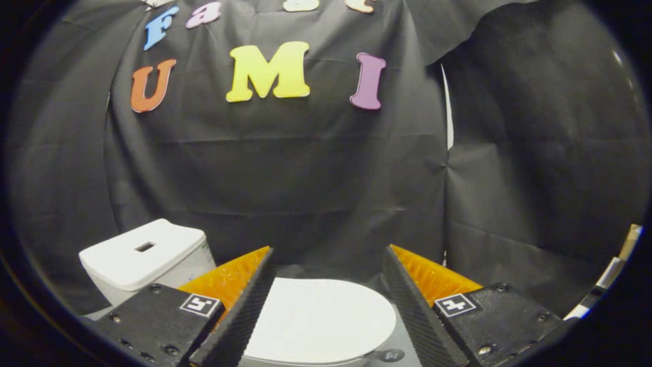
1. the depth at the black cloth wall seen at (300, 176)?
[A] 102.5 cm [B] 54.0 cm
A
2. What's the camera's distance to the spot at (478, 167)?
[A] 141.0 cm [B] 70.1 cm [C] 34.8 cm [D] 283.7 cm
B
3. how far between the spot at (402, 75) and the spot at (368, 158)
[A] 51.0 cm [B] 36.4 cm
A
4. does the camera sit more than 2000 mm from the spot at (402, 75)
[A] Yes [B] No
B
